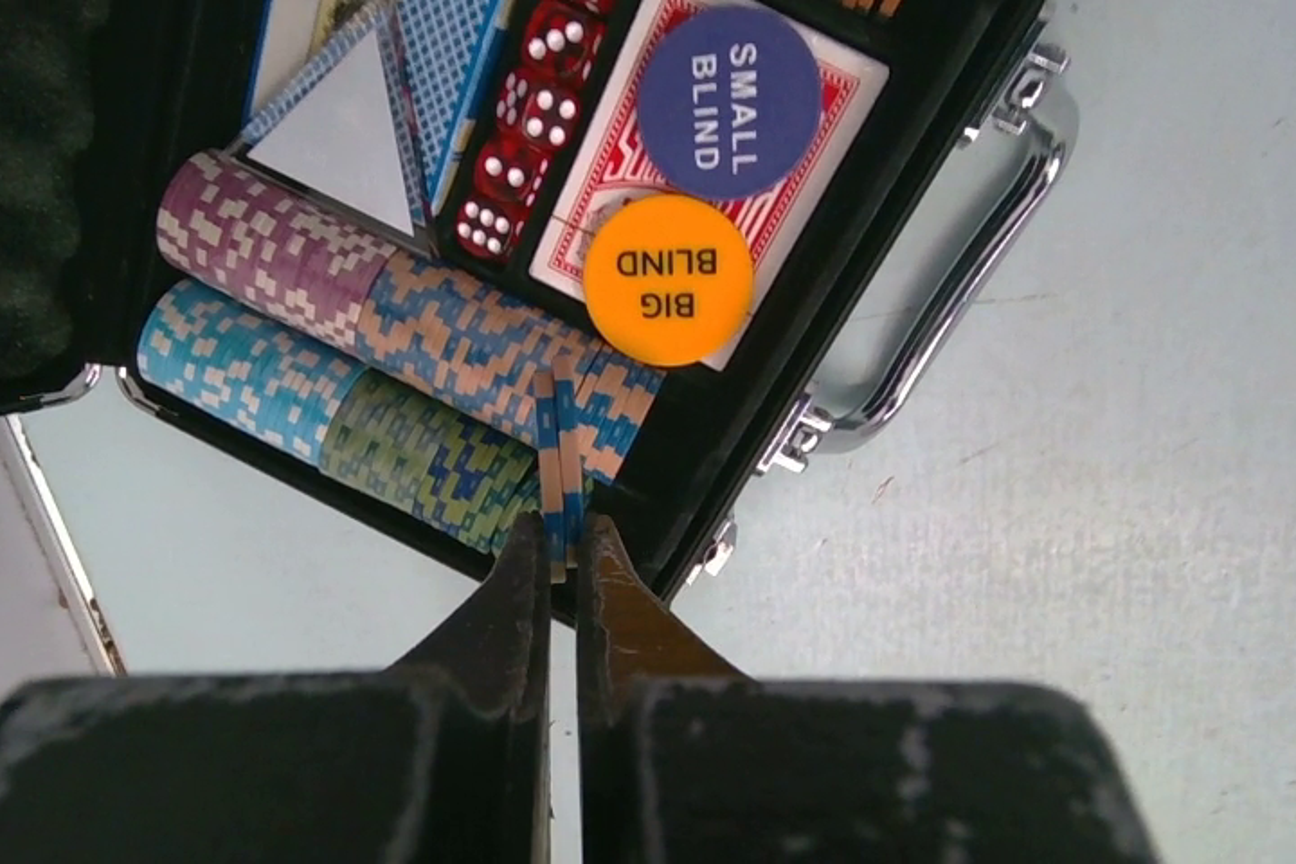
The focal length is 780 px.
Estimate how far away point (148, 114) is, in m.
0.222
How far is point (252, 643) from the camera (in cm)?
35.4
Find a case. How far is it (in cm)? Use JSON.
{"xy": [733, 427], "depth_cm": 22.2}
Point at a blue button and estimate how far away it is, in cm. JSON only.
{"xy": [728, 90], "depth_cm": 19.9}
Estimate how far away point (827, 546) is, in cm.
27.4
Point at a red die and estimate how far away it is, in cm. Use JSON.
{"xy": [512, 162], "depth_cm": 22.1}
